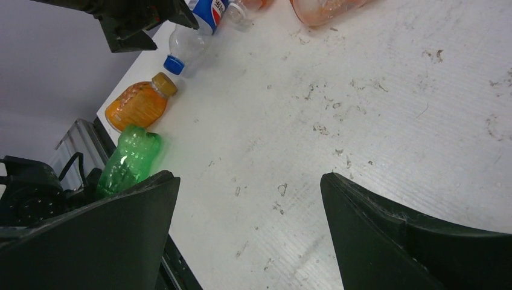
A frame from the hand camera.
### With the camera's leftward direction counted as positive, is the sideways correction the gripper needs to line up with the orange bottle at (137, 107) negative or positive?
Positive.

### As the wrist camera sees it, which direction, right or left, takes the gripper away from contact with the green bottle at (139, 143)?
Right.

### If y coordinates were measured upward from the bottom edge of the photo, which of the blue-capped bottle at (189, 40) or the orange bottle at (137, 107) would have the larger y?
The blue-capped bottle.

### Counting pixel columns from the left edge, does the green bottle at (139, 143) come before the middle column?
Yes.

